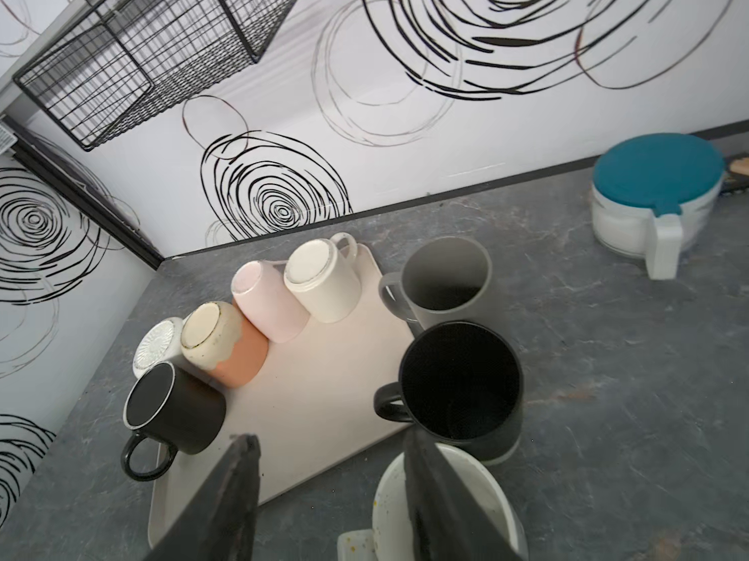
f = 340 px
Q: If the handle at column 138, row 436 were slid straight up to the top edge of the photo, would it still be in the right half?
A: No.
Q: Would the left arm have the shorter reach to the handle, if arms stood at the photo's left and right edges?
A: Yes.
